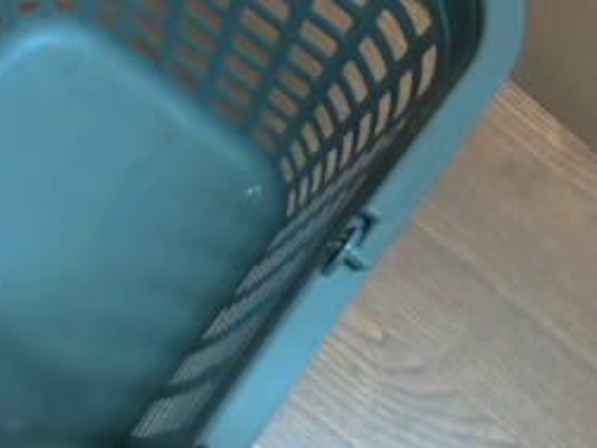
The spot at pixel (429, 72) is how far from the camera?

The spot at pixel (429, 72) sits about 39 centimetres away.

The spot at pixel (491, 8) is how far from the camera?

The spot at pixel (491, 8) sits about 32 centimetres away.

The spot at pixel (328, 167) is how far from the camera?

The spot at pixel (328, 167) sits about 47 centimetres away.

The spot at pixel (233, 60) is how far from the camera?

The spot at pixel (233, 60) sits about 50 centimetres away.

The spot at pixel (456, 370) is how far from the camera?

The spot at pixel (456, 370) sits about 57 centimetres away.

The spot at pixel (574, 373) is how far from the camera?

The spot at pixel (574, 373) sits about 59 centimetres away.

